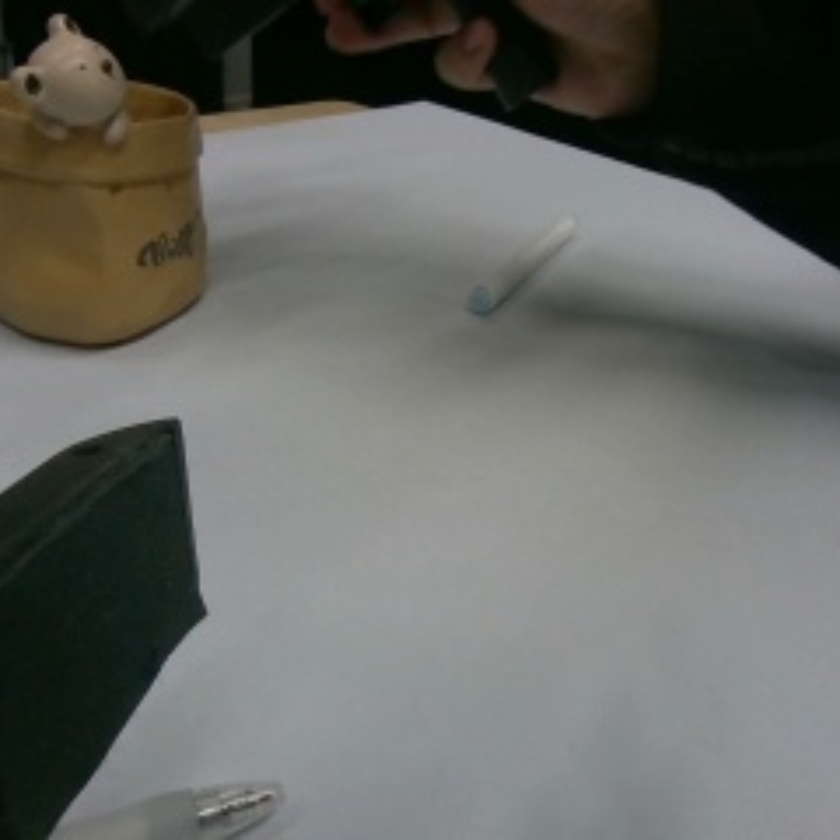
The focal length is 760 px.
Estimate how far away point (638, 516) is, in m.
0.249
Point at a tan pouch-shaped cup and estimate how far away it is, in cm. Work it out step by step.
Position in the image: (82, 204)
Endpoints: (85, 131), (85, 344)
Apparent span = 344 - 131 = 213 px
Actual span ≈ 7.4 cm
Depth = focal length · actual span / apparent span = 760 · 7.4 / 213 = 26.4 cm
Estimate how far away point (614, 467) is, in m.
0.270
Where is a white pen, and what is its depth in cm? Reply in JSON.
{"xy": [250, 806], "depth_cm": 14.9}
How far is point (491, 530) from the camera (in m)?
0.232
